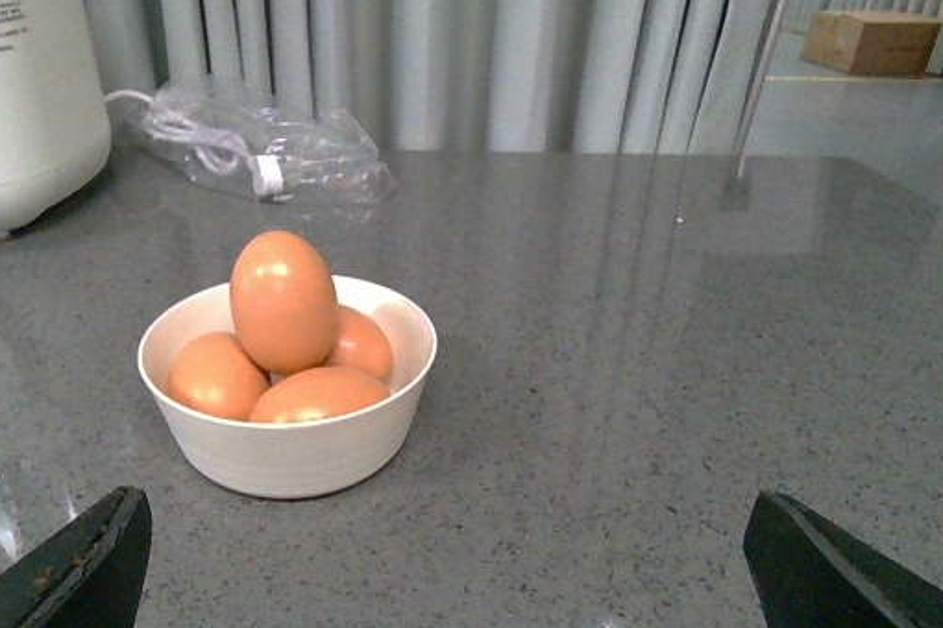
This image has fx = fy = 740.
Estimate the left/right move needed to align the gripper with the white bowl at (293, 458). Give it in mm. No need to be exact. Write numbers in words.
thirty-eight millimetres to the left
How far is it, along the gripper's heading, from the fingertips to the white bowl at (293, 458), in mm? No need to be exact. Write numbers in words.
one hundred thirty-two millimetres
